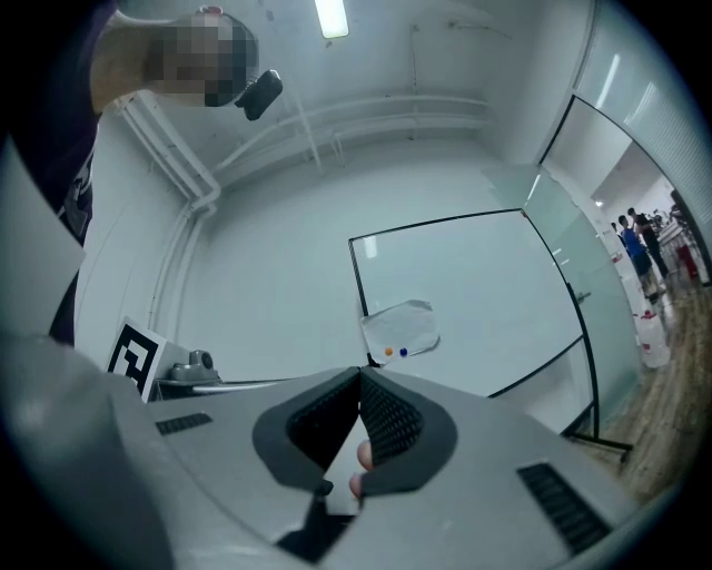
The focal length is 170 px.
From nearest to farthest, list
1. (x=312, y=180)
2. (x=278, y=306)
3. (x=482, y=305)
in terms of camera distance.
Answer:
(x=482, y=305)
(x=278, y=306)
(x=312, y=180)

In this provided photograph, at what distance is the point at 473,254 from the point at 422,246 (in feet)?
0.909

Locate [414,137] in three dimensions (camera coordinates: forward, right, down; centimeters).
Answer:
(190.3, 77.9, -213.3)

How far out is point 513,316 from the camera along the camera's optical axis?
2.044ft

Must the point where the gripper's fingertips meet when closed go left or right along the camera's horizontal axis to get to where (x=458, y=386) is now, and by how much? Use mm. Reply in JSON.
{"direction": "right", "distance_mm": 400}

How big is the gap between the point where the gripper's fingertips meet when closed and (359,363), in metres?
0.911

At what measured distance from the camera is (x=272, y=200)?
5.518 feet

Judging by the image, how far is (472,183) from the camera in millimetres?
1433

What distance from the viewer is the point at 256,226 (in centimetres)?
153.6

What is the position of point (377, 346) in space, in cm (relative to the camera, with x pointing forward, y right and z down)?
(66.3, 7.1, 25.3)

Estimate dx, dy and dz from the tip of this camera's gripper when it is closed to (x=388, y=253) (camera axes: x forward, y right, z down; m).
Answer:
(0.722, 0.150, -0.213)

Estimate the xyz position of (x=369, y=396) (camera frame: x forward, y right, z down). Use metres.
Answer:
(0.090, 0.006, 0.067)

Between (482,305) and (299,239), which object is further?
(299,239)

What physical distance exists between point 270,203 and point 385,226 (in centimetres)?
135.1

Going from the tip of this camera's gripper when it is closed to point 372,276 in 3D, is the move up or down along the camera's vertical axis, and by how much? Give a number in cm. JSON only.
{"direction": "up", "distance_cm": 9.3}

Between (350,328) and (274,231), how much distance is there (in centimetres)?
118.6

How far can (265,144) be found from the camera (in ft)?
5.020

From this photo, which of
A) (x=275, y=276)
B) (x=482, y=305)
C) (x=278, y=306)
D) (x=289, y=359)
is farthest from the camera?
(x=275, y=276)

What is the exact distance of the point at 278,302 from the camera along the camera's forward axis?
3.777 feet

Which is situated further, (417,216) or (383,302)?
(417,216)

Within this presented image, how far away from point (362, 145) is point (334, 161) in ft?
1.788

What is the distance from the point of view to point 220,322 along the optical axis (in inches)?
45.01

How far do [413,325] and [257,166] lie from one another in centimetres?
248.0

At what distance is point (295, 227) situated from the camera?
1437 millimetres

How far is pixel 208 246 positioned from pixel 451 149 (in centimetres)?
333.6

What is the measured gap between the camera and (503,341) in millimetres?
592

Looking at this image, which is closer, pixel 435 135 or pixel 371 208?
pixel 371 208
